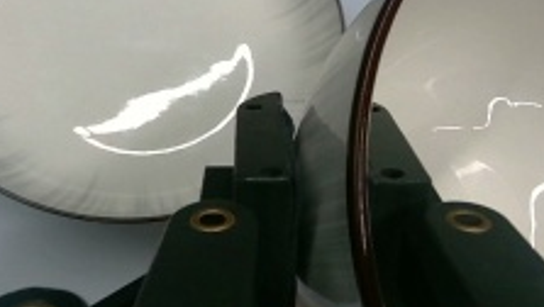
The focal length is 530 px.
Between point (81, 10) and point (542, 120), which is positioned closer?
point (542, 120)

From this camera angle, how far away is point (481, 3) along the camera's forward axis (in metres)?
0.129

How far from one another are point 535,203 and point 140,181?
14.4 centimetres

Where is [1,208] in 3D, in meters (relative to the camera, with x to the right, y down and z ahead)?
(-0.108, 0.022, 0.209)

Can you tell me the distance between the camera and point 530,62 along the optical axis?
0.140 meters

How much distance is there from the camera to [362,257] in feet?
0.243

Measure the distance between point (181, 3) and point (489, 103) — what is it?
163mm

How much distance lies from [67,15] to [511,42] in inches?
7.62

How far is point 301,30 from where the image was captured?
0.249 metres

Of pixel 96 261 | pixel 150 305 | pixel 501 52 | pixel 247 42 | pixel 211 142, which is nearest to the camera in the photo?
pixel 150 305

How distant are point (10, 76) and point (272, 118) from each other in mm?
167

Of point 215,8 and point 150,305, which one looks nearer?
point 150,305

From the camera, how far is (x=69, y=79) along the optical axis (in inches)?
9.19

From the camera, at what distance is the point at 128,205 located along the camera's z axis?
0.196 meters

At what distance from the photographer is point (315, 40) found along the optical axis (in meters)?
0.242

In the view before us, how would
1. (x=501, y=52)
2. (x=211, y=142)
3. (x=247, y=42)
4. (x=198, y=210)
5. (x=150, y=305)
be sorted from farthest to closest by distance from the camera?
(x=247, y=42)
(x=211, y=142)
(x=501, y=52)
(x=198, y=210)
(x=150, y=305)

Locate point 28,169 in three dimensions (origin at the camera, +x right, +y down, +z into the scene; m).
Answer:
(-0.094, 0.006, 0.203)

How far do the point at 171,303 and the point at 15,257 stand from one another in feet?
0.556

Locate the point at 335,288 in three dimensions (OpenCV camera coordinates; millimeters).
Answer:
(10, 21, 81)

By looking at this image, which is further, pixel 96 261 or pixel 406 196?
pixel 96 261

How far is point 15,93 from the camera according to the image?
0.223m

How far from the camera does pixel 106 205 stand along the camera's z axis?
194mm
